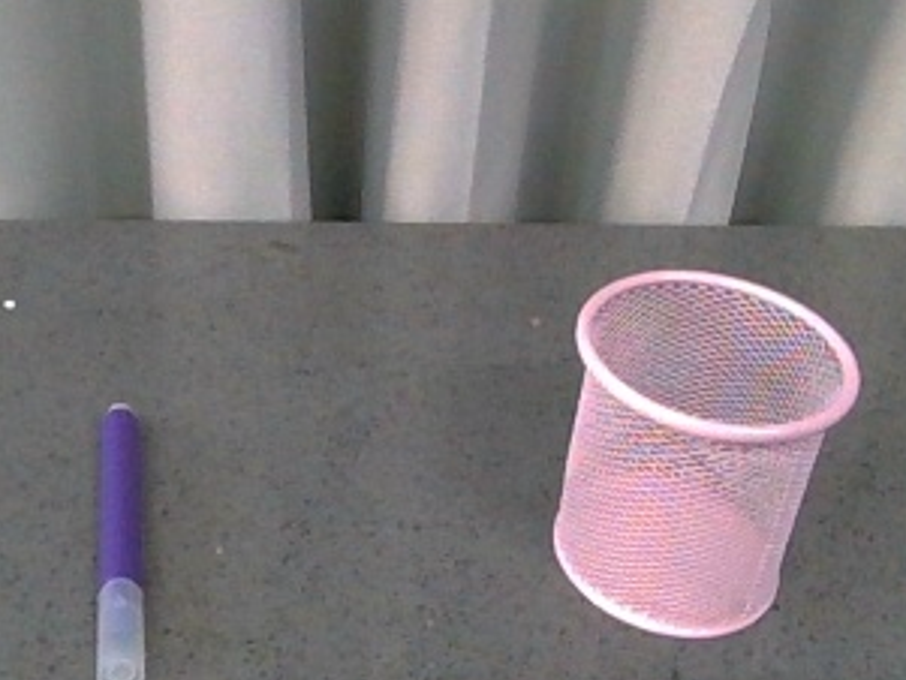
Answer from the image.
To shift a digital zoom from framing the purple pen located at <115, 537> to framing the pink cup located at <699, 452>, which horizontal direction must the view pan in the image, left or right?
right

After the pink cup located at <699, 452> and the purple pen located at <115, 537> trade places, the purple pen located at <115, 537> ends up on which side of where it started in the image, left or right?
right

